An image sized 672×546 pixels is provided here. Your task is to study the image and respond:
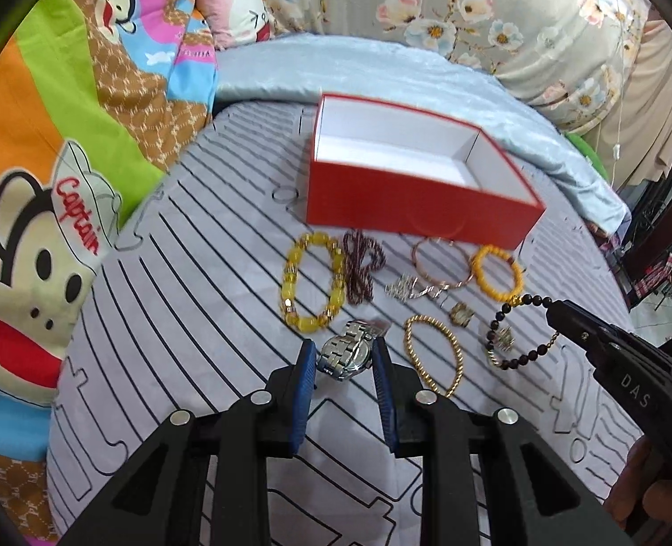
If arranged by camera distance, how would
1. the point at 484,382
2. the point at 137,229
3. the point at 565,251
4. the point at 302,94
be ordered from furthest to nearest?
the point at 302,94 → the point at 565,251 → the point at 137,229 → the point at 484,382

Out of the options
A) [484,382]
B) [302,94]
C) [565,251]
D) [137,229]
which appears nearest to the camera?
[484,382]

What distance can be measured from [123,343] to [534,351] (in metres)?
0.311

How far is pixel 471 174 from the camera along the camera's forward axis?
343 millimetres

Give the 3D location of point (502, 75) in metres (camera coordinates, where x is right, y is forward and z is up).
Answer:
(0.756, 0.835, 0.915)

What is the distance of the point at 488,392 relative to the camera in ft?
0.541

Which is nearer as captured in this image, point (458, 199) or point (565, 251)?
point (458, 199)

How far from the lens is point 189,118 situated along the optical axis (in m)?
0.347

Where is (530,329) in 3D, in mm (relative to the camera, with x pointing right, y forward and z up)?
(179, 202, -52)

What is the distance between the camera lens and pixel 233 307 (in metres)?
0.181

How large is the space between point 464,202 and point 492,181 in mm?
138

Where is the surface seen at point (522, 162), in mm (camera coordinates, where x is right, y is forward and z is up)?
(378, 431, 226)

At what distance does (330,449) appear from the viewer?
13.6 centimetres

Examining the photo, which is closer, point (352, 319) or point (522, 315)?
point (352, 319)

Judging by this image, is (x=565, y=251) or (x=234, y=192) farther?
(x=565, y=251)

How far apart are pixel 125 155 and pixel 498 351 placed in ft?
1.453

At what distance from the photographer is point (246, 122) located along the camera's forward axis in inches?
13.73

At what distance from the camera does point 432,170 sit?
0.324m

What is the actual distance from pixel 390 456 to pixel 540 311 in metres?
0.203

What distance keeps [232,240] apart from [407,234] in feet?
0.512

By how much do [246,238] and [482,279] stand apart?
8.26 inches

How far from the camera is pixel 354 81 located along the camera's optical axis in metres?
0.439

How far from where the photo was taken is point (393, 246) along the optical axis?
0.236 m
